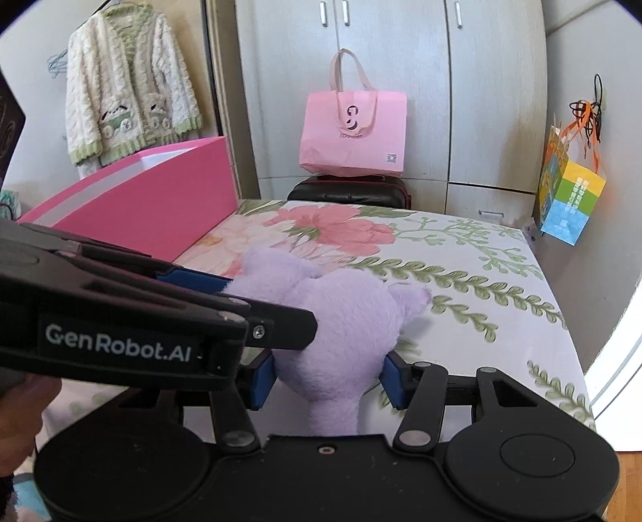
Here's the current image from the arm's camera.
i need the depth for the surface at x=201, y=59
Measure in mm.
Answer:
891 millimetres
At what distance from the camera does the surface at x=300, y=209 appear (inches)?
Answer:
15.5 inches
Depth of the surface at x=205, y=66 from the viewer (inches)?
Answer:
35.8 inches
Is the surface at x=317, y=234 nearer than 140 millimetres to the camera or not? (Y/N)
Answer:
N
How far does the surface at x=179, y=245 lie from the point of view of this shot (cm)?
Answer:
31.4 centimetres
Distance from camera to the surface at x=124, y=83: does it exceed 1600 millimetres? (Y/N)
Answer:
N
